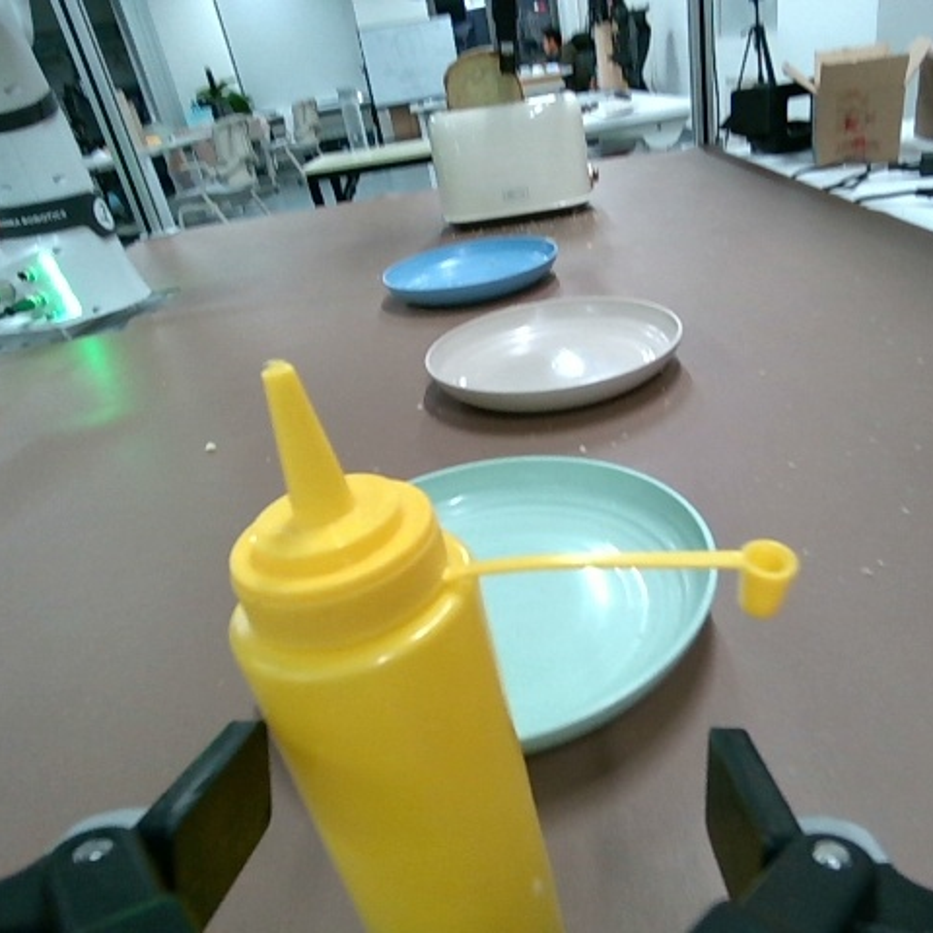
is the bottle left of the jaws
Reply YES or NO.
YES
